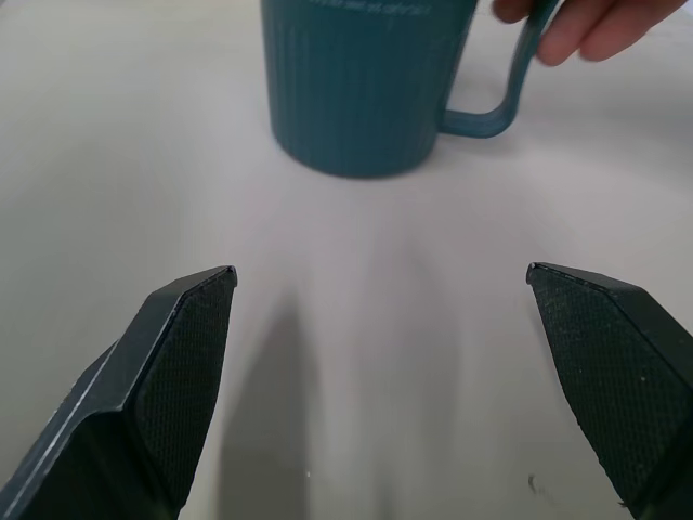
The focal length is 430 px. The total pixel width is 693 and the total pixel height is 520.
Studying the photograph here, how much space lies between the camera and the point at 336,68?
0.137 m

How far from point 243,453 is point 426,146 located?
0.131 metres

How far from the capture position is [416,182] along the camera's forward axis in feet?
0.603

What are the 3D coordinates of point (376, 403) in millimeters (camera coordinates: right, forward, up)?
(10, 117, -39)

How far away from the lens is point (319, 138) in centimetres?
16.2

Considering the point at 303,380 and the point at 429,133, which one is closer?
the point at 303,380

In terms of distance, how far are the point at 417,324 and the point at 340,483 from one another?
5.2cm

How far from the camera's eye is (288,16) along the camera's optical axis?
0.130 meters

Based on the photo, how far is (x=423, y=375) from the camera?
123 millimetres

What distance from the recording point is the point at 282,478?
0.336 ft

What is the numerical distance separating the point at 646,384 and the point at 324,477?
7.3 cm

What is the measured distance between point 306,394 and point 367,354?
0.021 meters

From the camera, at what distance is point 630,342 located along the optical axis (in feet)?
0.220

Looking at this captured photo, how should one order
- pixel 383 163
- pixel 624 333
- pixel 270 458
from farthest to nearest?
pixel 383 163
pixel 270 458
pixel 624 333

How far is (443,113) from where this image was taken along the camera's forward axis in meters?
0.169

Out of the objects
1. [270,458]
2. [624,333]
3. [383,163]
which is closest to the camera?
[624,333]

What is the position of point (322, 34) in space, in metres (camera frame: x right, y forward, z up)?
(-0.006, 0.129, 0.068)

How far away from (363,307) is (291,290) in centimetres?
2.4

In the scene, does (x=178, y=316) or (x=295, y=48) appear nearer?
(x=178, y=316)

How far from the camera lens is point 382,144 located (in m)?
0.161

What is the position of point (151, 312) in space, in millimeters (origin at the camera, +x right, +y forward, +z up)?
(-31, 70, -9)
